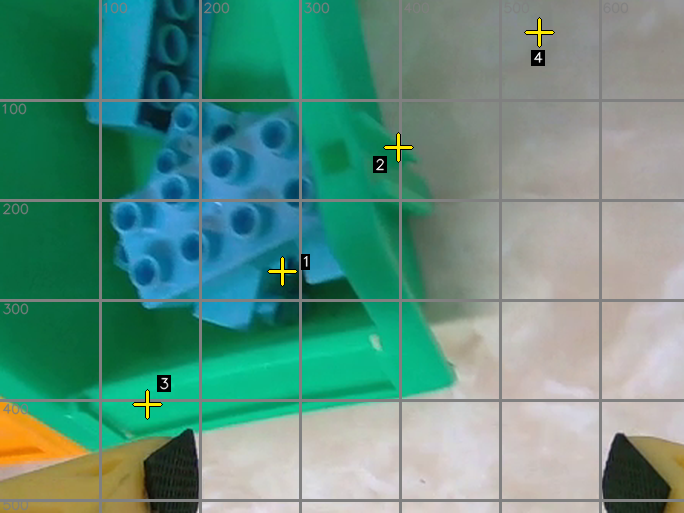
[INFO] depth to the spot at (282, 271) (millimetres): 180
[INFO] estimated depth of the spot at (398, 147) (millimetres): 170
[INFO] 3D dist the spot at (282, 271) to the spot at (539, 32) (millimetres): 109
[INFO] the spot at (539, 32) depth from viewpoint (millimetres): 182
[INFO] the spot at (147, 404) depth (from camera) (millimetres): 182
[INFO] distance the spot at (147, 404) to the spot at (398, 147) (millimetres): 105
